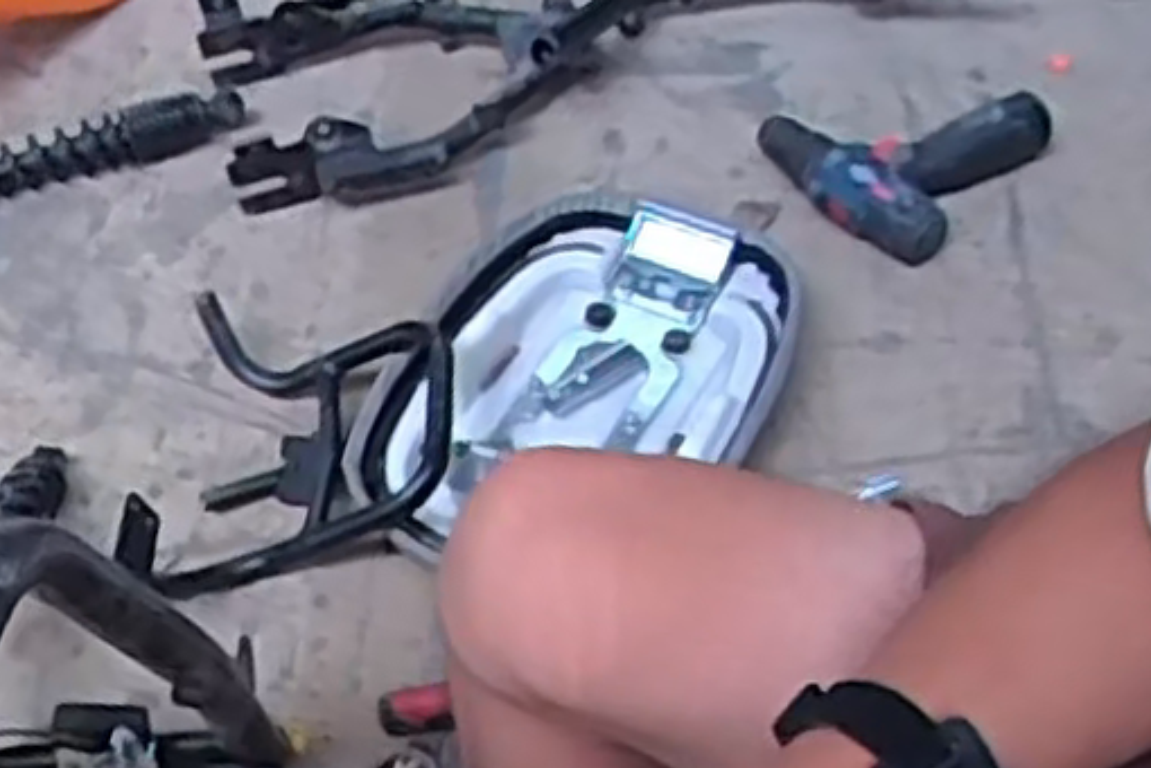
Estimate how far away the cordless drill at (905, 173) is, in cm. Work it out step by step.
Endpoints: (761, 152), (1052, 123)
Physical size ≈ 24.4 cm
Size in the image = √((1052 - 761)² + (152 - 123)²) = 292 px
Focal length ≈ 1530 px
Distance from the camera = focal length × physical size / size in the image = 1530 × 24.4 / 292 = 127.8 cm
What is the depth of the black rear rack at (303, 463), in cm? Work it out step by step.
Endpoints: (127, 504), (423, 504)
Physical size ≈ 21.2 cm
Size in the image = 423 - 127 = 296 px
Distance from the camera = focal length × physical size / size in the image = 1530 × 21.2 / 296 = 109.6 cm
